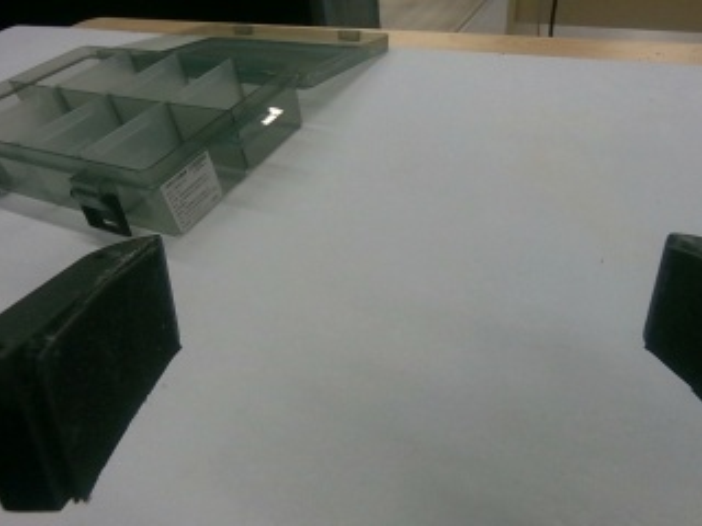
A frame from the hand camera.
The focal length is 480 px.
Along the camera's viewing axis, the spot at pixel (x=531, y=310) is 7.3 in out.
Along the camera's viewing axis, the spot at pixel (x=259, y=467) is 6.1 in out.
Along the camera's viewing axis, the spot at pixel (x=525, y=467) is 5.6 in out.
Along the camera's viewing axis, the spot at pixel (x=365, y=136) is 12.0 in out.
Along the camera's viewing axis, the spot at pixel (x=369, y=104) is 13.3 in out.
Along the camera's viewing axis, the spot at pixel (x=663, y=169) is 9.1 in out.
